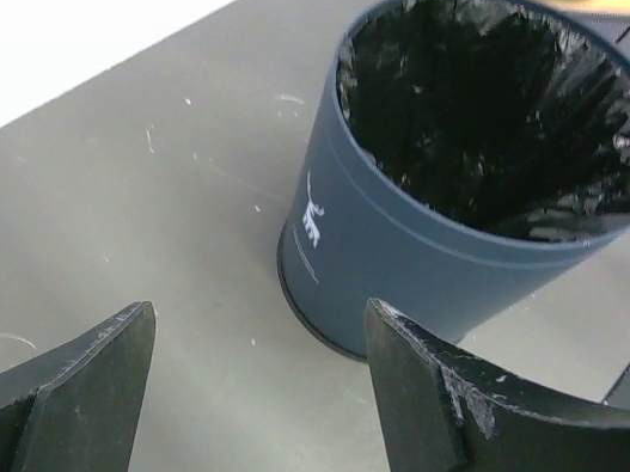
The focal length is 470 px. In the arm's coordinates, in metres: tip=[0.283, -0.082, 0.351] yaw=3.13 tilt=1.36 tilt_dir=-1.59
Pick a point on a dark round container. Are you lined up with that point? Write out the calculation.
Dark round container: pixel (360, 240)
Where the gripper would land, going straight down: (248, 437)
Error right in the image ≈ 0.076 m
Error up in the image ≈ 0.108 m
Image right, in the arm's axes = (cos(yaw), sin(yaw)) = (cos(3.13), sin(3.13)) = (-1.000, 0.012)
Image up, in the arm's axes = (-sin(yaw), cos(yaw)) = (-0.012, -1.000)
Move = error right * image right + error up * image up = 0.076 * (-1.000, 0.012) + 0.108 * (-0.012, -1.000) = (-0.077, -0.107) m
New position = tip + move = (0.283, -0.082) + (-0.077, -0.107) = (0.206, -0.189) m
Length of the move = sqrt((-0.077)^2 + (-0.107)^2) = 0.132 m
Lined up (within 0.02 m)? 0.132 >= 0.02, so no
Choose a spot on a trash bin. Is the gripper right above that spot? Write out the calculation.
Trash bin: pixel (466, 169)
Where the gripper would land, going straight down: (248, 437)
Error right in the image ≈ 0.203 m
Error up in the image ≈ 0.224 m
Image right, in the arm's axes = (cos(yaw), sin(yaw)) = (cos(3.13), sin(3.13)) = (-1.000, 0.012)
Image up, in the arm's axes = (-sin(yaw), cos(yaw)) = (-0.012, -1.000)
Move = error right * image right + error up * image up = 0.203 * (-1.000, 0.012) + 0.224 * (-0.012, -1.000) = (-0.206, -0.222) m
New position = tip + move = (0.283, -0.082) + (-0.206, -0.222) = (0.077, -0.304) m
Length of the move = sqrt((-0.206)^2 + (-0.222)^2) = 0.303 m
Lined up (within 0.02 m)? 0.303 >= 0.02, so no
